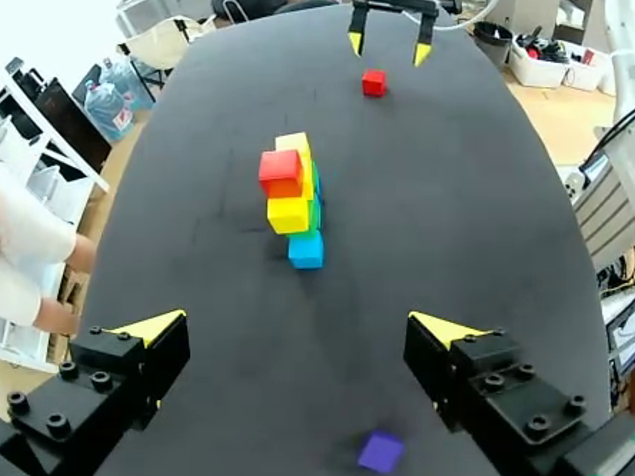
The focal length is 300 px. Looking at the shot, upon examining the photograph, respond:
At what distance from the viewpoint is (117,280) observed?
13.64 inches

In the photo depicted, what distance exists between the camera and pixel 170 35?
118.2 cm

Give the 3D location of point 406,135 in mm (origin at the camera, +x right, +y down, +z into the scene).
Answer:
(123, -136, 378)

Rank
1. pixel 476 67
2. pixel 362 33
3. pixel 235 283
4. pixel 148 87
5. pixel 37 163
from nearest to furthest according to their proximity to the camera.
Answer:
pixel 235 283 → pixel 362 33 → pixel 476 67 → pixel 37 163 → pixel 148 87

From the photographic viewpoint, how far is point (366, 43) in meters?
0.496

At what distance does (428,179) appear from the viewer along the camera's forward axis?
0.344 meters

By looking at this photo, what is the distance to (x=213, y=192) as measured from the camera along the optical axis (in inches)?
15.25

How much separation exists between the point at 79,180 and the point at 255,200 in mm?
1764

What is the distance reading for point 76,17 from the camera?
4.478 ft

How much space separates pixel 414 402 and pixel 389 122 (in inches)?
13.77

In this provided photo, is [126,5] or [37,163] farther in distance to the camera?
[126,5]

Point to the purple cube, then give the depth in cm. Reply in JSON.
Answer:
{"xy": [381, 452], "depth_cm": 20.2}

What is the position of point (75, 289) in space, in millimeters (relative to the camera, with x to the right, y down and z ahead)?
(-1302, 325, 1234)

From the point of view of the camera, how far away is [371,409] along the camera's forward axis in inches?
9.68

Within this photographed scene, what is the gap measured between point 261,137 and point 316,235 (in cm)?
20.3

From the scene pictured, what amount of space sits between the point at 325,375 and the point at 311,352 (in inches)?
1.07

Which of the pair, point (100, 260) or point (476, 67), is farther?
point (476, 67)

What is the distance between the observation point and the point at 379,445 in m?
0.206
